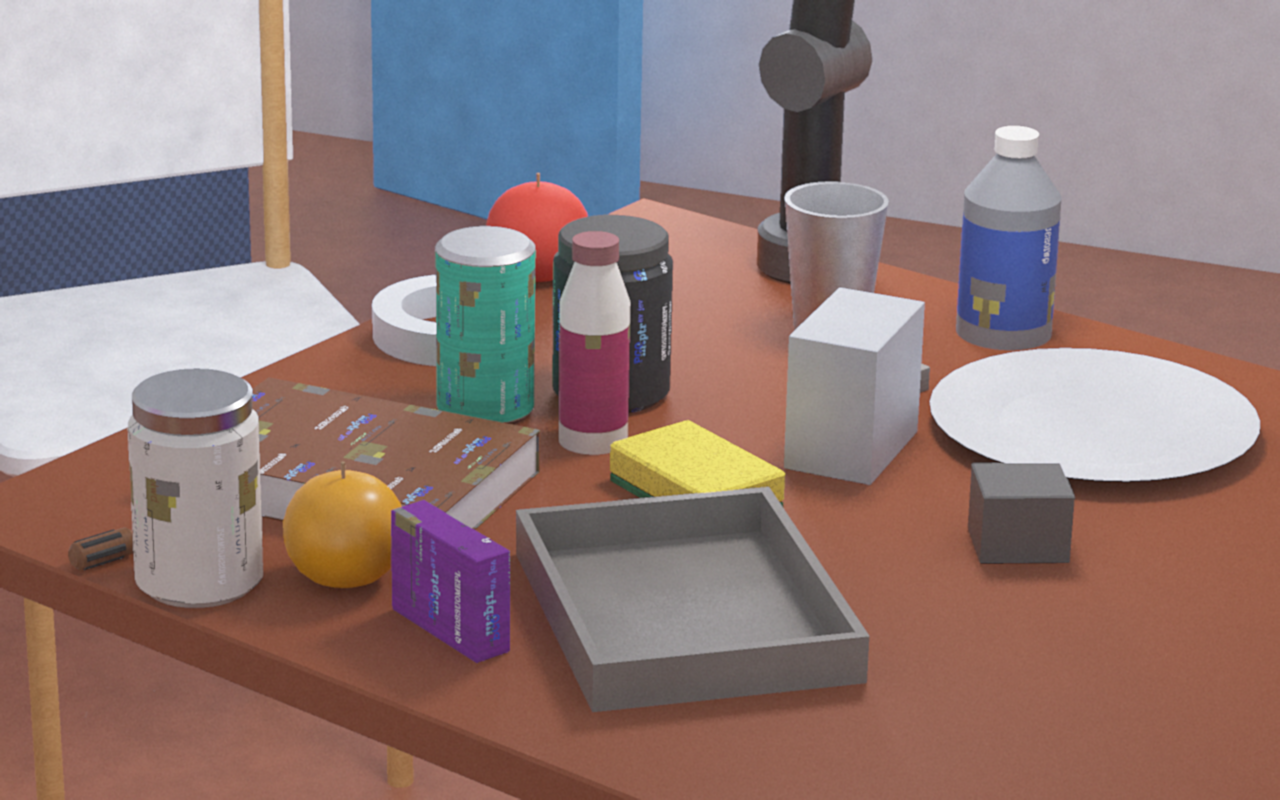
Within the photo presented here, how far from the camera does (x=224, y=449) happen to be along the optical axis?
73.29 inches

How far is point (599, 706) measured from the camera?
5.883ft

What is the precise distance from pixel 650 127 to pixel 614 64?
0.408 metres

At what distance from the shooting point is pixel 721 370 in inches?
88.43

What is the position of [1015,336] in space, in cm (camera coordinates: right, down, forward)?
(26.7, -4.5, 228.5)

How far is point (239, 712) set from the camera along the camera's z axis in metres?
3.596

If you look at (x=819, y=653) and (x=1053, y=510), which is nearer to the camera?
(x=819, y=653)

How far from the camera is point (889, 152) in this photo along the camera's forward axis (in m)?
5.069

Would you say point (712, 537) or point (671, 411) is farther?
point (671, 411)

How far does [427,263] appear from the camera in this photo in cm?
488.4

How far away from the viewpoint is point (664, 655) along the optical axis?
1793 millimetres

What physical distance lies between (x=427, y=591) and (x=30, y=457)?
4.404 feet

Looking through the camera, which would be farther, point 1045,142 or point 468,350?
point 1045,142

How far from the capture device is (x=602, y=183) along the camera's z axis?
4.892 metres

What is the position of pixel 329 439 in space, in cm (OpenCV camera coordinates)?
(-19.8, 2.5, 205.3)

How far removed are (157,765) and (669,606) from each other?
1.690 metres

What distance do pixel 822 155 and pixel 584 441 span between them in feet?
1.231
